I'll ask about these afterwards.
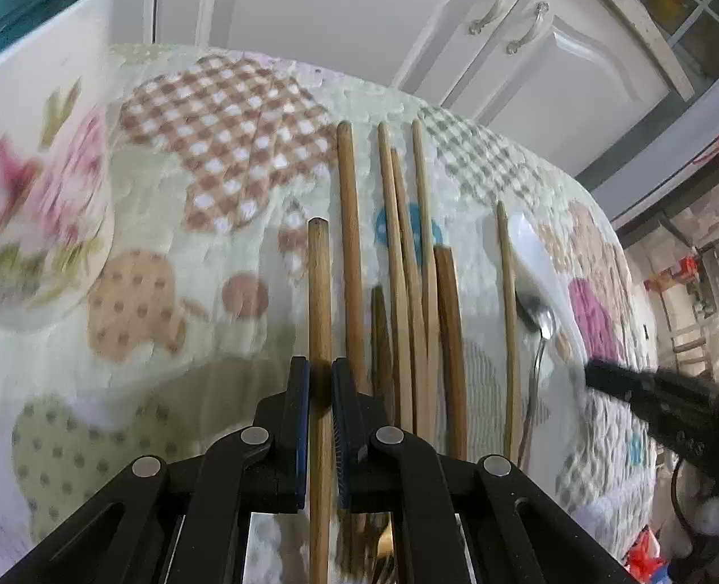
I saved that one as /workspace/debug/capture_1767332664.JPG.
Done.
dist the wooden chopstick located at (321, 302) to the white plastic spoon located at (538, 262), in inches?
6.7 inches.

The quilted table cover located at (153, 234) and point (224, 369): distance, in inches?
2.7 inches.

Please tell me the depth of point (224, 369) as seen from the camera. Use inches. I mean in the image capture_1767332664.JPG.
4.9 inches.

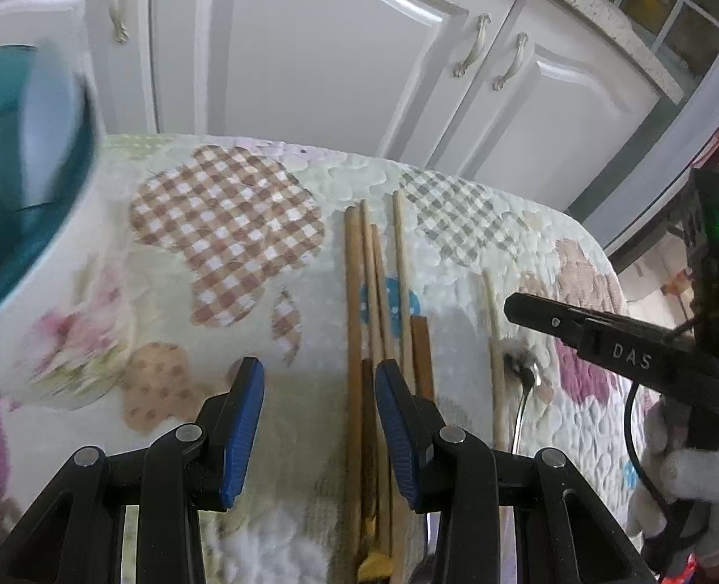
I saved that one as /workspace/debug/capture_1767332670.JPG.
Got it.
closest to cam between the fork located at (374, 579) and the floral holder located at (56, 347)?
The floral holder.

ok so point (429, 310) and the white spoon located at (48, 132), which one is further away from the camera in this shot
Point (429, 310).

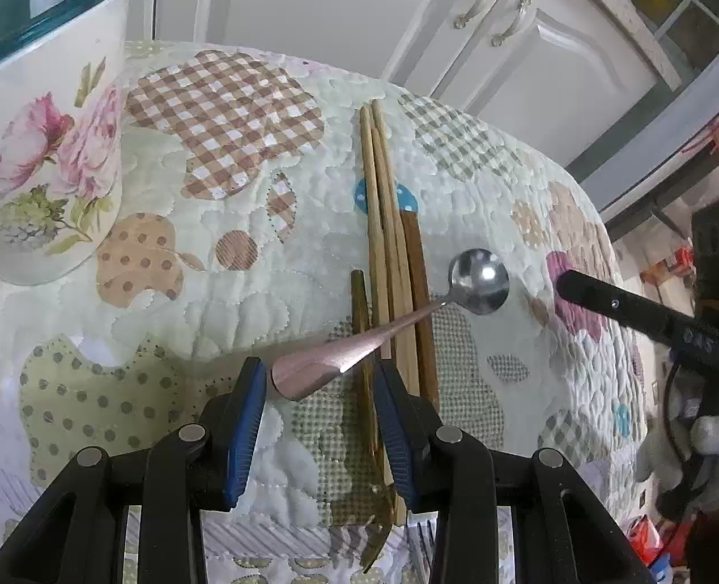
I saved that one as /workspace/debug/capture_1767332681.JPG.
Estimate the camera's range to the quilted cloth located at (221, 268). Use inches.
5.9 inches.

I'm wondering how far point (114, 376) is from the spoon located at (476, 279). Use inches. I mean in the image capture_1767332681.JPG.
7.6 inches.

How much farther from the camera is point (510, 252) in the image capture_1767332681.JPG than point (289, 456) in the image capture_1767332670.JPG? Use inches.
3.2 inches.

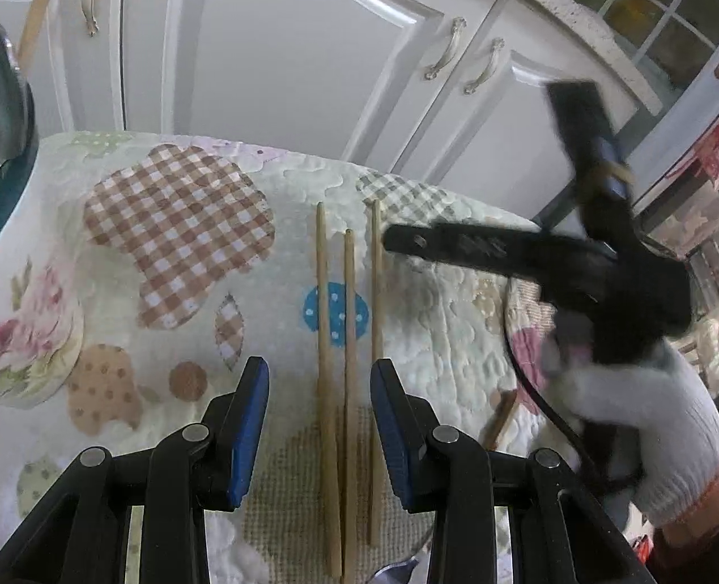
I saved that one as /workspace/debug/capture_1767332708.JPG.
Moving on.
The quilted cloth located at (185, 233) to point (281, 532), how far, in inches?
7.2 inches.

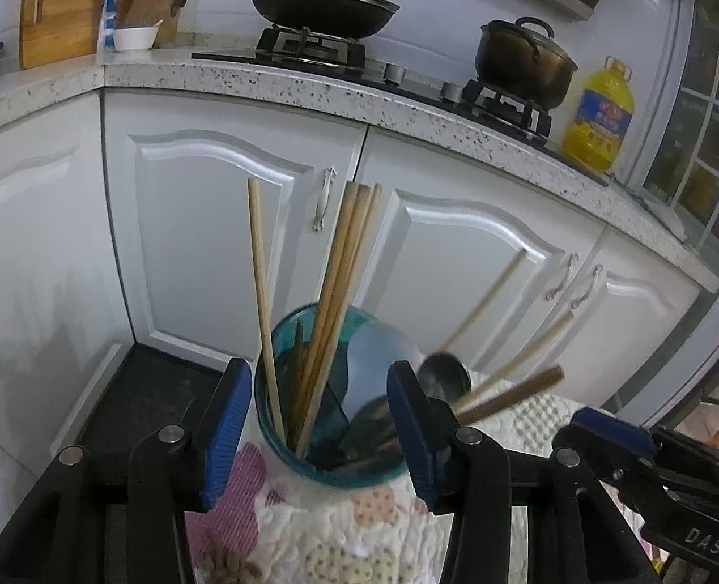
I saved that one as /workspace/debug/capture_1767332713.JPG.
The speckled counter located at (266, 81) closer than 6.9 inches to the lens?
Nope.

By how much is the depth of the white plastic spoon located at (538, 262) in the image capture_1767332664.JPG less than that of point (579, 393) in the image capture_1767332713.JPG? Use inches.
22.1 inches.

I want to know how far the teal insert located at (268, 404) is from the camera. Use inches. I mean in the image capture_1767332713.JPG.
7.7 inches.

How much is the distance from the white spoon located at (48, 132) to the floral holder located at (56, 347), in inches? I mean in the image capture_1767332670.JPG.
3.0 inches.

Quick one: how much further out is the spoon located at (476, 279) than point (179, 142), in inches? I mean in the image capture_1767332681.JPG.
1.3 inches.

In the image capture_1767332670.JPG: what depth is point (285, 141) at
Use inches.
18.9 inches.

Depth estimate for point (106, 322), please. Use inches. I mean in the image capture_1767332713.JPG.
24.8 inches.

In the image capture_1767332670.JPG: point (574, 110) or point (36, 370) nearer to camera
Point (36, 370).

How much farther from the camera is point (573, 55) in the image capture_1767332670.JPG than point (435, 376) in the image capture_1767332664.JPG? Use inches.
8.5 inches.

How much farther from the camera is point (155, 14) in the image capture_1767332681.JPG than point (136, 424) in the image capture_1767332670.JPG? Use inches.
5.8 inches.

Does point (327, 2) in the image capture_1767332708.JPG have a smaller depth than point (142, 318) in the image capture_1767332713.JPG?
Yep.

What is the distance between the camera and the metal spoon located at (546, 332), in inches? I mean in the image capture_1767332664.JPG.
8.1 inches.

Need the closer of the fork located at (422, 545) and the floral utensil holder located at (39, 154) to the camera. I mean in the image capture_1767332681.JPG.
The floral utensil holder.

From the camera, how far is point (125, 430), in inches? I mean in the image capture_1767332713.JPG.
24.7 inches.

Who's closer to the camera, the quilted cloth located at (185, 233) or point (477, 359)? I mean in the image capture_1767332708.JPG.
The quilted cloth located at (185, 233).

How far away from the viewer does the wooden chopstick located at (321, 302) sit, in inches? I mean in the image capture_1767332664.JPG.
5.8 inches.

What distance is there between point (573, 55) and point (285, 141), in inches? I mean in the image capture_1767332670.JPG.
19.1 inches.

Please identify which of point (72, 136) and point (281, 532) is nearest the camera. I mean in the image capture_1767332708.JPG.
Point (281, 532).

